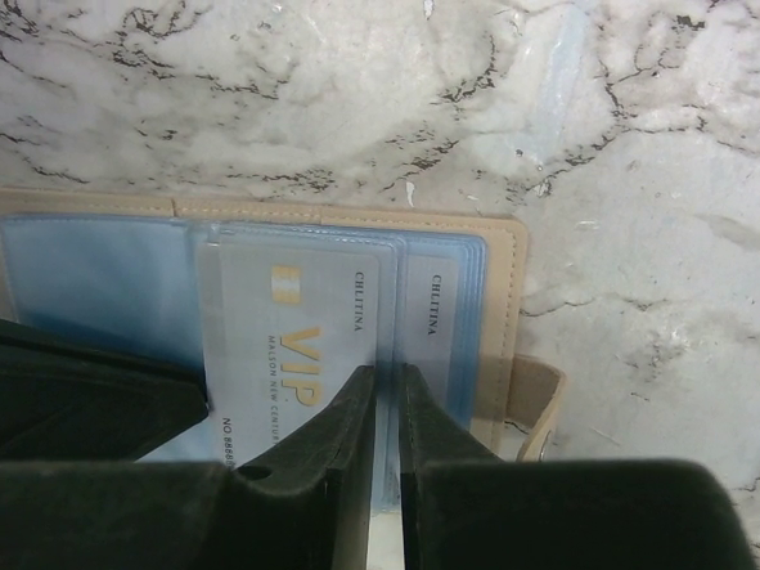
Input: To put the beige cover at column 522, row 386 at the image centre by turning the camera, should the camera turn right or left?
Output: right
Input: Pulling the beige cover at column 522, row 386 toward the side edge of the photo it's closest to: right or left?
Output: right
